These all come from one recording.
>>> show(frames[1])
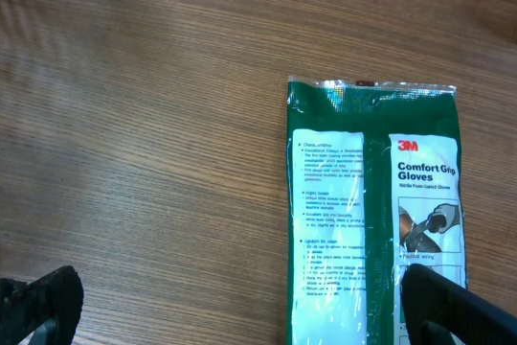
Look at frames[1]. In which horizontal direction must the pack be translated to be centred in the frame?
left
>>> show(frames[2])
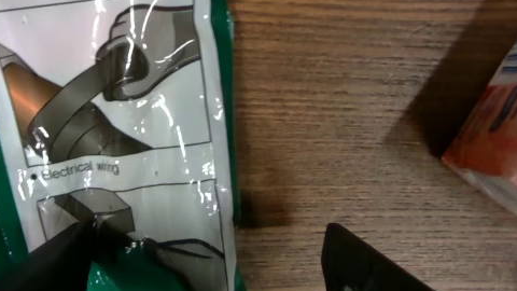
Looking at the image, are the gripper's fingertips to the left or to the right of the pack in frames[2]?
right
